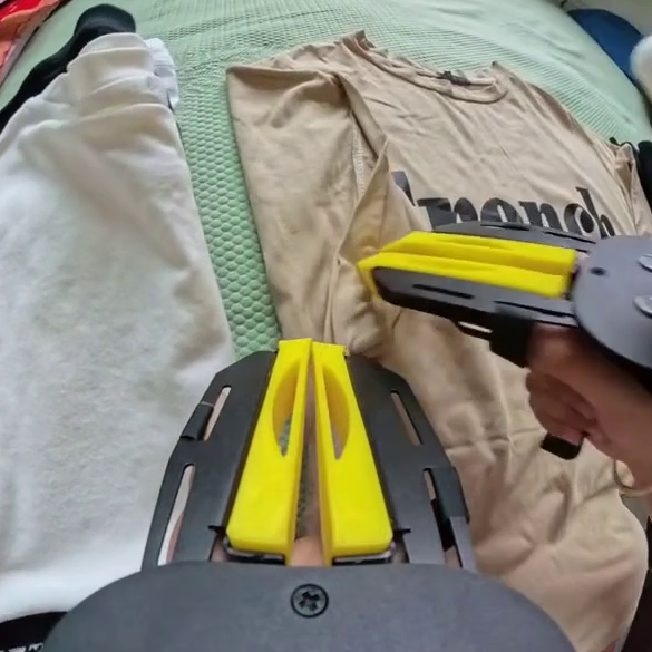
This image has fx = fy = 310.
Relative to the camera, is the spot at (422, 324) farther off than the spot at (162, 390)? True or false?
true
What's the distance from my viewpoint to the spot at (444, 352) in centimeters? Just the number.
25.9
Estimate the camera's range to the spot at (333, 271). Report lengths in centimeters. Just the number.
23.5
Distance of the spot at (482, 466) from the lens in centimeters? Just the number.
24.1
Identify whichever of the spot at (272, 151) and the spot at (438, 599) lies farther from the camera.
spot at (272, 151)
